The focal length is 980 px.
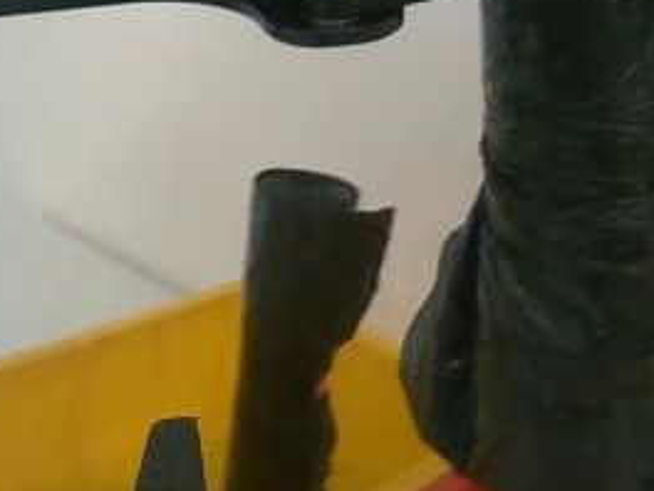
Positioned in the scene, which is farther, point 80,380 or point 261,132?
point 261,132

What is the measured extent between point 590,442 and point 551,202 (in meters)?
0.053

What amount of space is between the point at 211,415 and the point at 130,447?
1.96 inches

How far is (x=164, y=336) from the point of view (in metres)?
0.494

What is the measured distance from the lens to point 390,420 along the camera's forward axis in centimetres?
48.5

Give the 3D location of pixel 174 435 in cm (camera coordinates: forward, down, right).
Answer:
(16.4, 3.2, -2.5)

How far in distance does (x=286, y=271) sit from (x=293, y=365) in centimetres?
4.6

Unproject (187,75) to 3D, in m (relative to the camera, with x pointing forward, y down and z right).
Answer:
(0.658, -0.115, -0.094)

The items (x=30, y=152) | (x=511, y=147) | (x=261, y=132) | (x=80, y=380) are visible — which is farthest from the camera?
(x=30, y=152)

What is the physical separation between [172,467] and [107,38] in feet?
1.955

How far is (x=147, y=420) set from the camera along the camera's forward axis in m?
0.498

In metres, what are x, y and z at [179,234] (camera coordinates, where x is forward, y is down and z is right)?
(0.701, -0.008, -0.105)

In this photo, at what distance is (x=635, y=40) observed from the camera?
0.516ft

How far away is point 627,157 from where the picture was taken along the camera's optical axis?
16.8 centimetres

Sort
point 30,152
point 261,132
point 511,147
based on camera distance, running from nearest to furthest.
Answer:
point 511,147 < point 261,132 < point 30,152

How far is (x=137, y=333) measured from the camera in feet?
1.582

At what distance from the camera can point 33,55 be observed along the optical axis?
77.5 centimetres

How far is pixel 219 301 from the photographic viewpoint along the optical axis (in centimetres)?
51.4

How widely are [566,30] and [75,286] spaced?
1.729 feet

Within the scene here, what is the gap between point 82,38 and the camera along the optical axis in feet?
2.382

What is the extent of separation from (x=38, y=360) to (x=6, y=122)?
0.430 metres

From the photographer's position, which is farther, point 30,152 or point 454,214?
point 30,152
